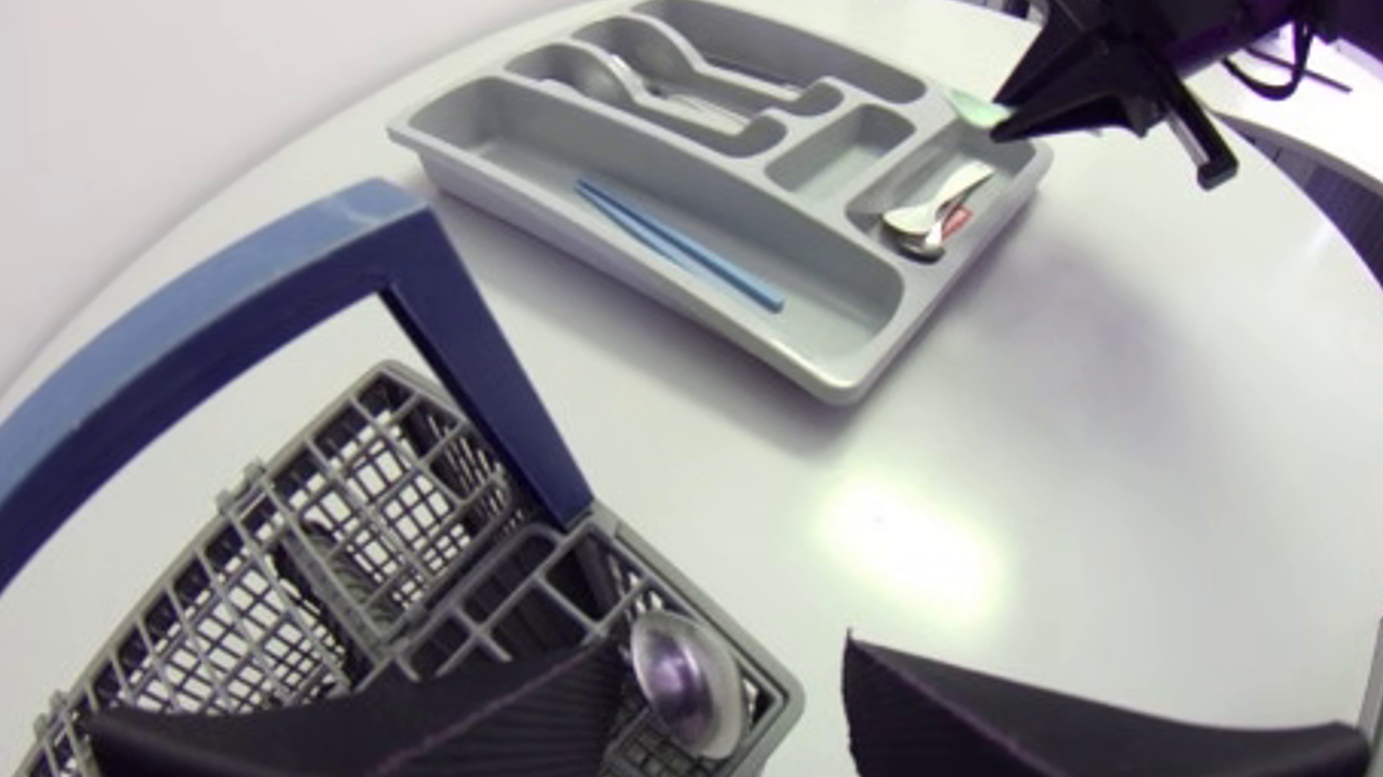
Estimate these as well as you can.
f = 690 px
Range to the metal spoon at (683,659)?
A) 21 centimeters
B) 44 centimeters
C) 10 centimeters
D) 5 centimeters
C) 10 centimeters

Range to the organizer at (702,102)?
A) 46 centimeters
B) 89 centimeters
A) 46 centimeters

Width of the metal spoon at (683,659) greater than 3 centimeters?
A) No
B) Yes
A) No

